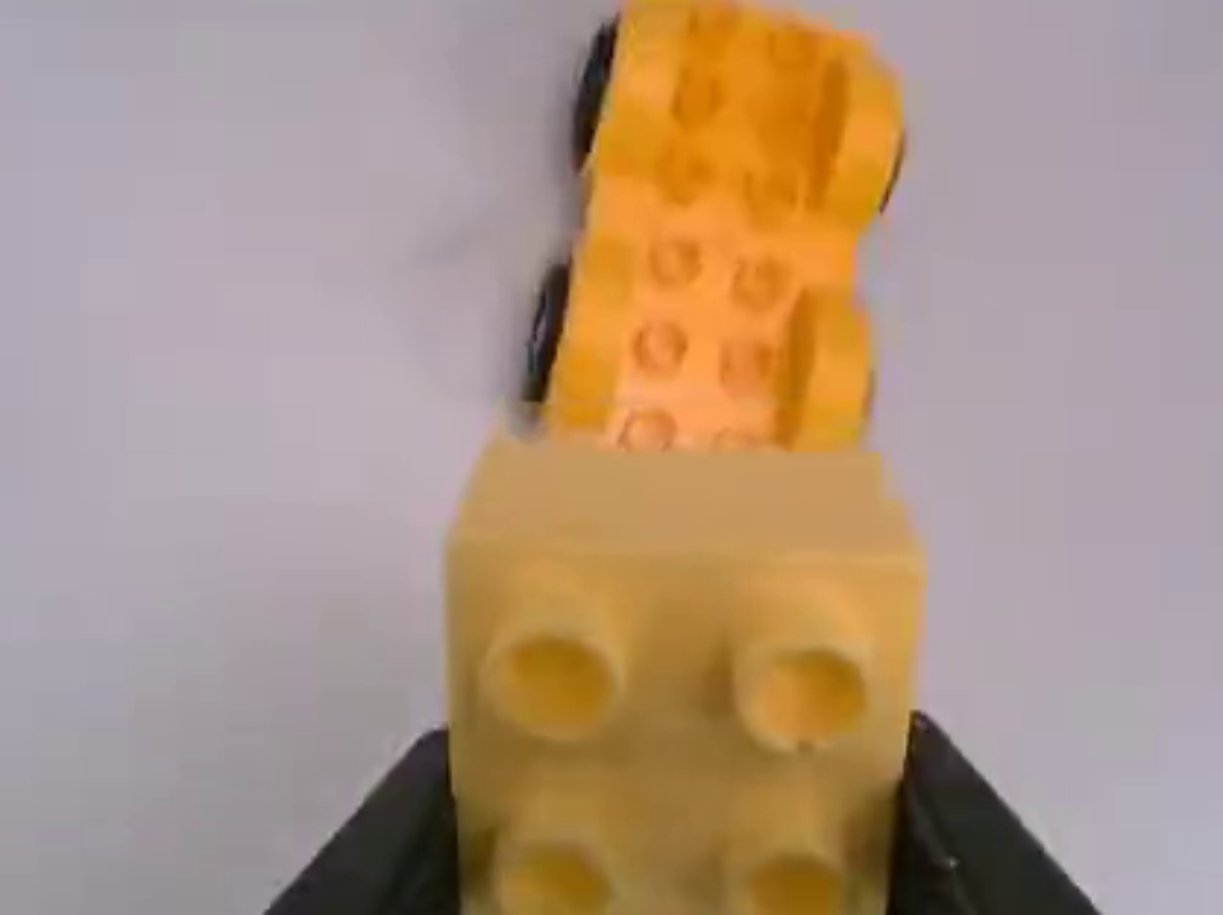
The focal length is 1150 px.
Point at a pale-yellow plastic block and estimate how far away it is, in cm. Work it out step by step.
Position in the image: (687, 623)
Edges: (450, 703), (908, 718)
Apparent size = sqrt((908 - 450)^2 + (718 - 703)^2) = 458 px
Actual size ≈ 3.1 cm
Depth = focal length * actual size / apparent size = 1150 * 3.1 / 458 = 7.8 cm
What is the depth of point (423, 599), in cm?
20.8
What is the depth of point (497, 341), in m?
0.220
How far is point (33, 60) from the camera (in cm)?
20.9
